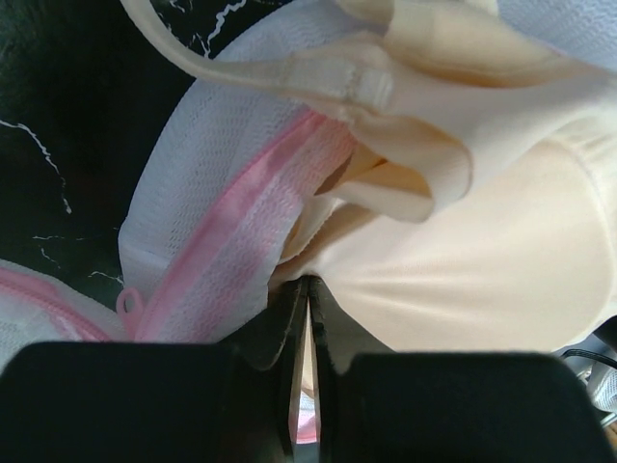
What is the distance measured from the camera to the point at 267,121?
88mm

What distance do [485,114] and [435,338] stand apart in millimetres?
102

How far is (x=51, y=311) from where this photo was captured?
10.4 cm

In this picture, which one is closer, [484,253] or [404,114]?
[404,114]

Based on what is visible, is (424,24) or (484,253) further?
(484,253)

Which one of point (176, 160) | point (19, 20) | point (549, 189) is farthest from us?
point (549, 189)

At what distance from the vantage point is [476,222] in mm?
134

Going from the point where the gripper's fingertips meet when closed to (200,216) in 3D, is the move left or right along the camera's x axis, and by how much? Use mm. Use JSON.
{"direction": "left", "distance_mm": 26}

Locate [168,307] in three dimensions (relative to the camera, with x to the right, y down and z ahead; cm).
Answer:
(-3.6, 1.8, 9.5)

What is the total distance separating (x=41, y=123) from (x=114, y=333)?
6.1 cm

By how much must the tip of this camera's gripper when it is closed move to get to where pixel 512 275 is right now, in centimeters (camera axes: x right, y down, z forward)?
(8.6, -0.3, 0.5)

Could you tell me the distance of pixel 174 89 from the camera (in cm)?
9.1

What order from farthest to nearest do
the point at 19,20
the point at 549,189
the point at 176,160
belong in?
the point at 549,189 → the point at 176,160 → the point at 19,20

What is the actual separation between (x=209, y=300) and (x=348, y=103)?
0.192ft

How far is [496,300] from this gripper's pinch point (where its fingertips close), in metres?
0.083

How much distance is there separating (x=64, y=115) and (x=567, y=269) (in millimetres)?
179

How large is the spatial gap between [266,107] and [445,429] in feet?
0.250

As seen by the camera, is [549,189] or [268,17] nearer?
[268,17]

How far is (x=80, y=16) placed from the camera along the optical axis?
2.95 inches

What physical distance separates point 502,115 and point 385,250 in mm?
55

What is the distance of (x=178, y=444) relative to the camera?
0.118 feet

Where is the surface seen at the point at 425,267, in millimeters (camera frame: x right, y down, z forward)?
(44, 12, 143)

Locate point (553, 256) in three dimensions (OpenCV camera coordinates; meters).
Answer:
(0.098, 0.008, 0.149)

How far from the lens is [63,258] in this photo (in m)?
0.106

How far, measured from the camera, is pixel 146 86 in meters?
0.088

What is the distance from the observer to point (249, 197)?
8.9cm
